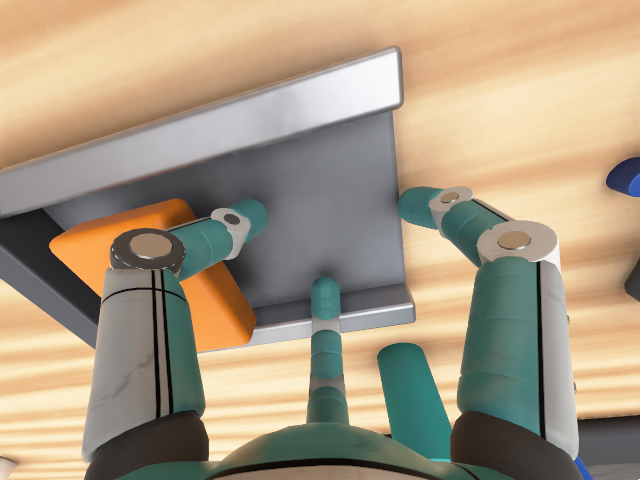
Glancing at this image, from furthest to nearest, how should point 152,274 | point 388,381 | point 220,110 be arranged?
point 388,381 > point 220,110 > point 152,274

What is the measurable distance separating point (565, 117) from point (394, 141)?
0.08 meters

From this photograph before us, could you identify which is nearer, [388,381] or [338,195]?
[338,195]

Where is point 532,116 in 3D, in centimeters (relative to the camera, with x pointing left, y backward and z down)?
(-10.2, -11.5, -6.0)

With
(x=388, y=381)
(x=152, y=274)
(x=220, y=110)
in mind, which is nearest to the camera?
(x=152, y=274)

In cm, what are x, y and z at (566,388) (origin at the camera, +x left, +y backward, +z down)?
(-4.4, -4.2, 2.6)

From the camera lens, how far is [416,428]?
0.16 meters

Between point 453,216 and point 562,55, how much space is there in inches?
3.56

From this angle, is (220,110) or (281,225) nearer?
(220,110)

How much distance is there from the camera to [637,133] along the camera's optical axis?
0.387 ft

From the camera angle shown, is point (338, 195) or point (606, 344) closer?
point (338, 195)

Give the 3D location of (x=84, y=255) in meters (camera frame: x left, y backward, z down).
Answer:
(0.102, -0.103, 0.007)

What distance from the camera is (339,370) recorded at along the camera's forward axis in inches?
4.90

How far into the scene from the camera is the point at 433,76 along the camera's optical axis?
107 millimetres

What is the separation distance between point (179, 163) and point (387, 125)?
3.71 inches

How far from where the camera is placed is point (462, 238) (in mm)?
81

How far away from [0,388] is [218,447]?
0.918 ft

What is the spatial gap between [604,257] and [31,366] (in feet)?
1.69

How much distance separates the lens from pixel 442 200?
9.6cm

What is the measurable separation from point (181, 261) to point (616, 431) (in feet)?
1.62

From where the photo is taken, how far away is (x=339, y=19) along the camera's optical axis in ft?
0.32

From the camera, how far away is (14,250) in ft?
0.40

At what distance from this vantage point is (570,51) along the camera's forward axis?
10.1 centimetres
